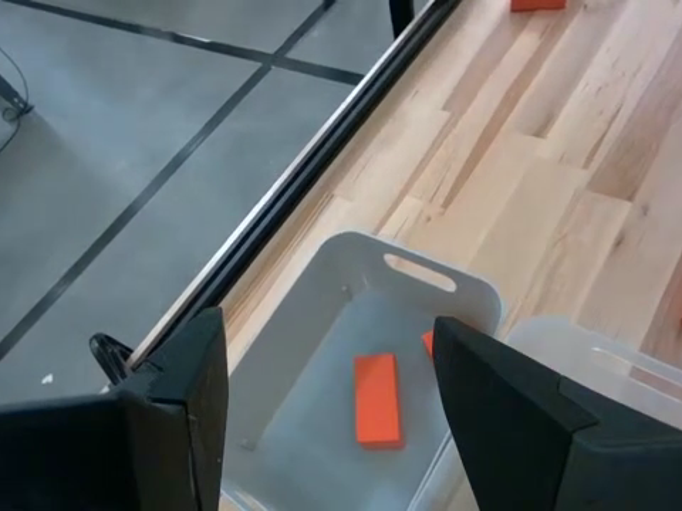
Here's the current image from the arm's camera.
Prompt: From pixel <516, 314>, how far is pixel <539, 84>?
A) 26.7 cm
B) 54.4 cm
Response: A

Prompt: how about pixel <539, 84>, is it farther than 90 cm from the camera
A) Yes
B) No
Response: B

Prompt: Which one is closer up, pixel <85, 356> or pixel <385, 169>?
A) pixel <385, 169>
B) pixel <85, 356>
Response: A

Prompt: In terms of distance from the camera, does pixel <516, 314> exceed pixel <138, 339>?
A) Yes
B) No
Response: B

